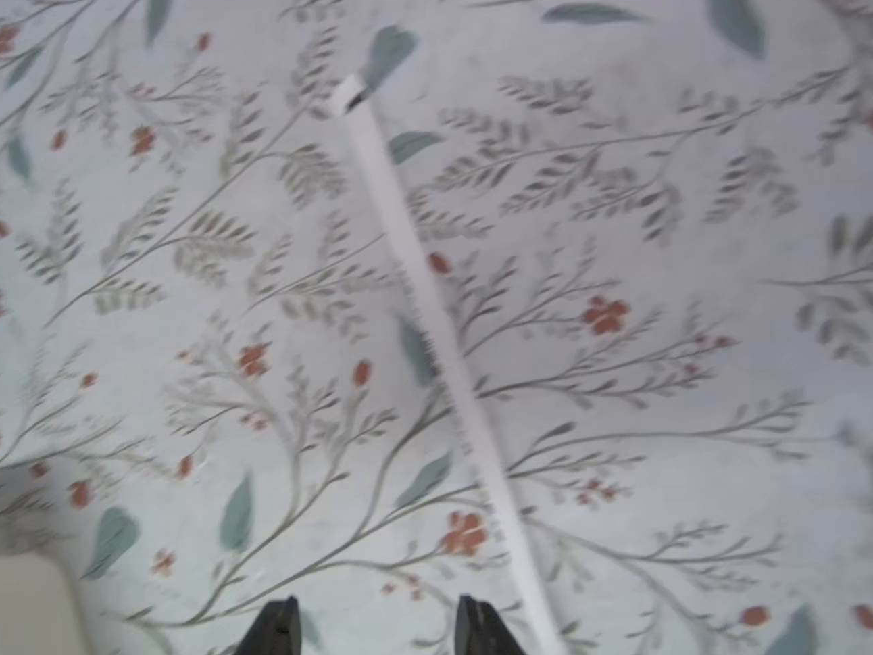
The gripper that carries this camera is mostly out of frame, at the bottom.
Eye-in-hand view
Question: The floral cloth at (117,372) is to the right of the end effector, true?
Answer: No

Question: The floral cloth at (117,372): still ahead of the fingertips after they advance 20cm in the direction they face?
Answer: No

